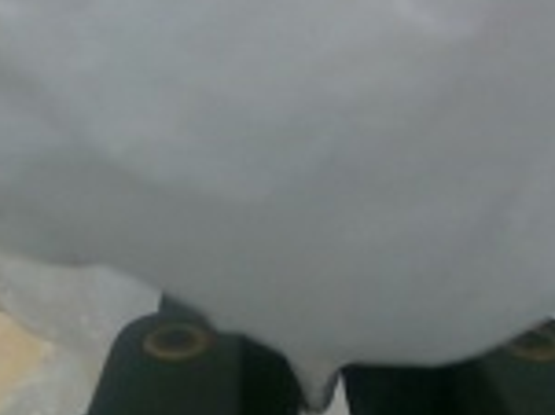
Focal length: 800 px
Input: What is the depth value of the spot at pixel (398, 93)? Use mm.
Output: Looks like 63 mm.
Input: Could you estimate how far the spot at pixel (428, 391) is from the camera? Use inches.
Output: I'd say 3.2 in.
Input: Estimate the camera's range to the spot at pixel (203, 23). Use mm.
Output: Roughly 63 mm.
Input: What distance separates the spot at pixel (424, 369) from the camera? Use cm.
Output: It's roughly 8.2 cm from the lens.
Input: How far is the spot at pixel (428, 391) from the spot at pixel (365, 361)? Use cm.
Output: Somewhere around 0.7 cm.
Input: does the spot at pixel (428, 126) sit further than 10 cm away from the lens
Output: no
